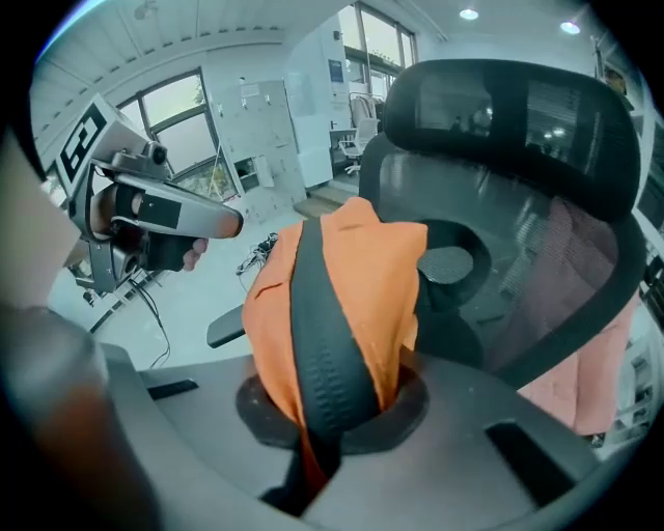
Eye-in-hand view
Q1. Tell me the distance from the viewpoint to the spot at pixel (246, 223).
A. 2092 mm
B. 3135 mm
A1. A

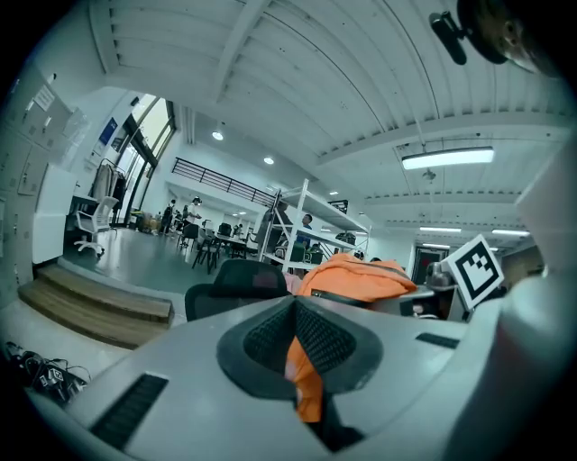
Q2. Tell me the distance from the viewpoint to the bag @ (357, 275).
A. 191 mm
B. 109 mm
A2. A

